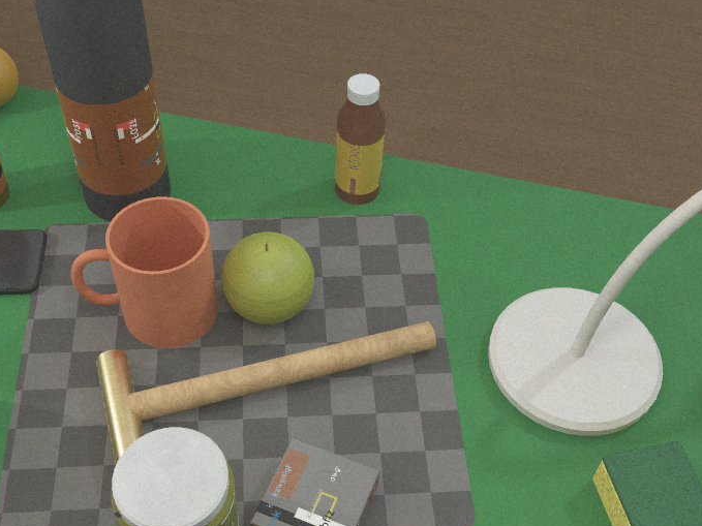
farther one between the surface at x=134, y=245 and the jar @ x=177, y=506 - The surface at x=134, y=245
the mug @ x=158, y=295 depth estimate - 81.2 cm
distance between the sponge @ x=663, y=516 and the jar @ x=177, y=506 - 37.1 cm
